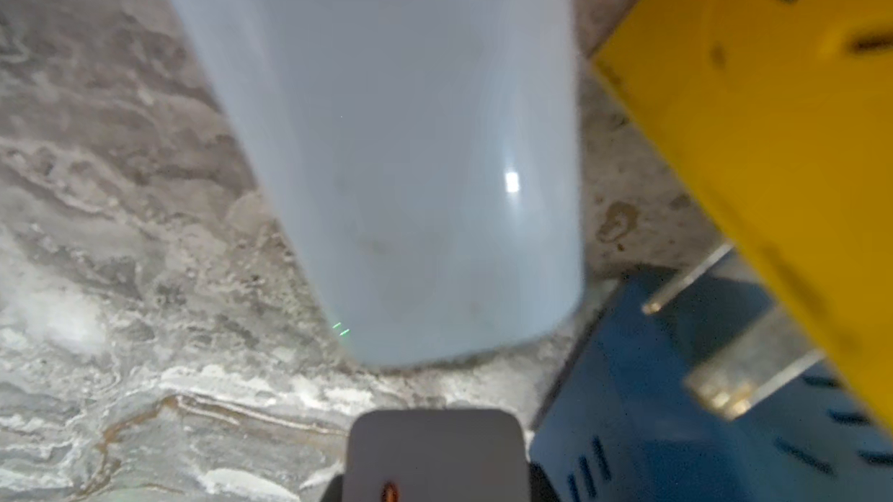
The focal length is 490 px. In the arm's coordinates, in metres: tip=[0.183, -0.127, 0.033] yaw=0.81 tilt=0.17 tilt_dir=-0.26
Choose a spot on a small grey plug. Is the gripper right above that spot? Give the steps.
Small grey plug: pixel (432, 490)
Where the gripper would land: (427, 380)
Offset right in the picture ≈ -0.001 m
Offset up in the picture ≈ 0.026 m (measured in the arm's xy plane; from this camera angle, the point appears below the landing spot)
Picture right, in the arm's axes = (cos(yaw), sin(yaw)) = (cos(0.81), sin(0.81)) = (0.689, 0.724)
Picture up, in the arm's axes = (-sin(yaw), cos(yaw)) = (-0.724, 0.689)
Move = offset right · picture right + offset up · picture up = -0.001 · (0.689, 0.724) + 0.026 · (-0.724, 0.689) = (-0.020, 0.017) m
Target = tip + move = (0.183, -0.127) + (-0.020, 0.017) = (0.163, -0.110) m
Distance to move = √((-0.020)² + 0.017²) = 0.026 m
Lined up (within 0.02 m)? 0.026 ≥ 0.02, so no
